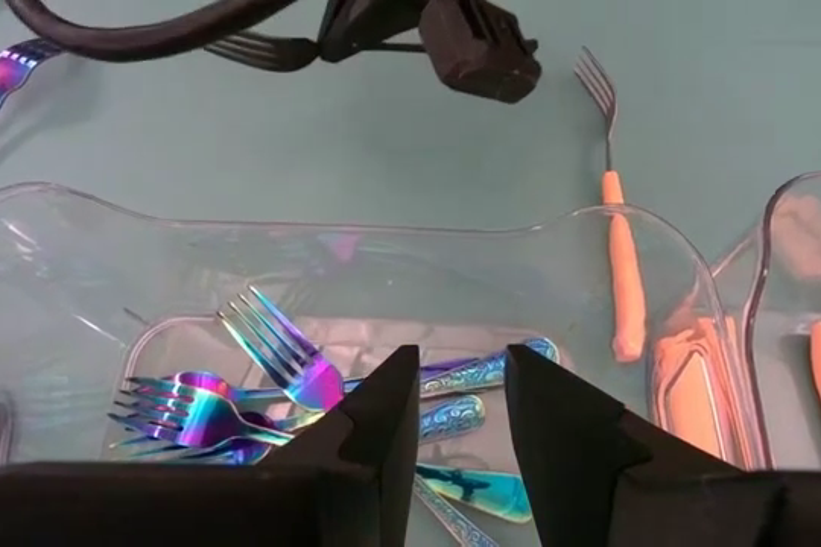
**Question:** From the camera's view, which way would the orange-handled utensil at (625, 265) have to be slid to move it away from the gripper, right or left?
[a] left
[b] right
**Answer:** b

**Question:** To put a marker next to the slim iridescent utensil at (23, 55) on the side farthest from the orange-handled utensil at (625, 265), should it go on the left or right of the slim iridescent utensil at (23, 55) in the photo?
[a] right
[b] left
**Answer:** b

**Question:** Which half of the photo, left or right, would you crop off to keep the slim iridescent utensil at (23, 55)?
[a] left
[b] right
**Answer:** b

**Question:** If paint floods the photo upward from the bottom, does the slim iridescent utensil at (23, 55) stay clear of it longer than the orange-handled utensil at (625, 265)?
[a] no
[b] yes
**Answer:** b

